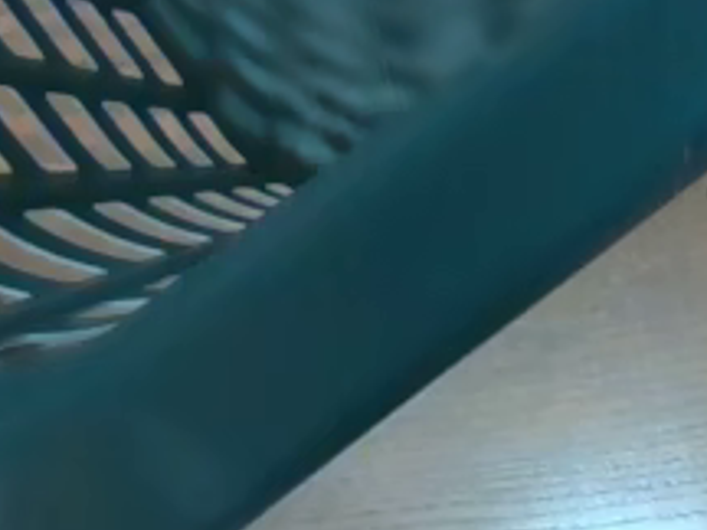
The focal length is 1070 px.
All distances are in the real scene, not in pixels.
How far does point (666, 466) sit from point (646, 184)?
291mm

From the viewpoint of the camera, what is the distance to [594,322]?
1.134 ft

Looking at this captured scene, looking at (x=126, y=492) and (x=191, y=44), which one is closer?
(x=126, y=492)

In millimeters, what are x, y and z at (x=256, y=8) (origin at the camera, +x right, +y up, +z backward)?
(-27, 78, -338)

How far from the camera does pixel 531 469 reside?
350 mm

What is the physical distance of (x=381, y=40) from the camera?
0.33 m

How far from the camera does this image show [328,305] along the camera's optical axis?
0.247 ft

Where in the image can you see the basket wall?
(191, 184)

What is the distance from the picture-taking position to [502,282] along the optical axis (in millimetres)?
74

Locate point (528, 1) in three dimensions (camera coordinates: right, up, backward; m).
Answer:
(0.054, 0.080, -0.322)

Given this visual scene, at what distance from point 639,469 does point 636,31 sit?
0.29m

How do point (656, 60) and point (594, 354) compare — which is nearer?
point (656, 60)

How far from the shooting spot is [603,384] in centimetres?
34.5

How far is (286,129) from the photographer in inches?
13.28

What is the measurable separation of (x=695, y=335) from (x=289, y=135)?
0.14m

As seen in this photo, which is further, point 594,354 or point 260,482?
point 594,354

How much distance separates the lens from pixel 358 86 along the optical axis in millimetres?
333
